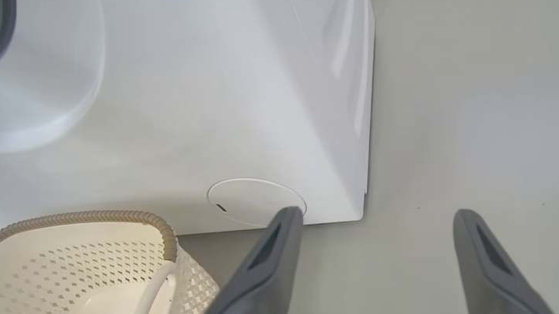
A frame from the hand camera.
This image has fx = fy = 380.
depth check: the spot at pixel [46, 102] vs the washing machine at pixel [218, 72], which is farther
spot at pixel [46, 102]
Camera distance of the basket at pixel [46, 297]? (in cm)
53.4
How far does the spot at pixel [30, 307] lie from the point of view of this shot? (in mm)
522
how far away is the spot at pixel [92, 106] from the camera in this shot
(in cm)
33.5
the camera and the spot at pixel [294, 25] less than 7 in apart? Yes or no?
No.
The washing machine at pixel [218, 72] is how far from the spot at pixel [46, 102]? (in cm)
18.4
